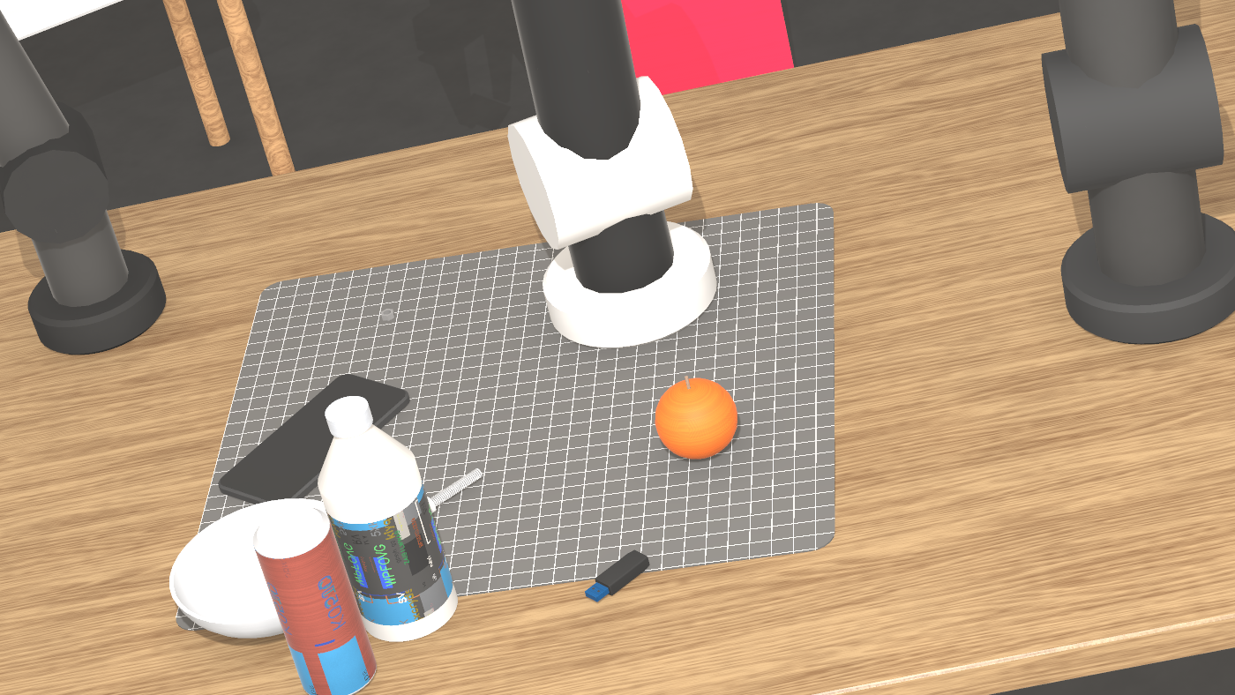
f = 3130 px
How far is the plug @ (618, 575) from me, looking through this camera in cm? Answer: 217
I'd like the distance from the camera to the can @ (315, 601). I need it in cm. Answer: 209
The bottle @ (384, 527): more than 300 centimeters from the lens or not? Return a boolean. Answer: False
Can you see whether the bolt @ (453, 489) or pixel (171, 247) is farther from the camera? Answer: pixel (171, 247)
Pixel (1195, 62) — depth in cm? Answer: 219
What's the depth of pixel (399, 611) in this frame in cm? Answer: 216
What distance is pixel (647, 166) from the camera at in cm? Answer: 235
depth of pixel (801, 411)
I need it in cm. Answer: 230
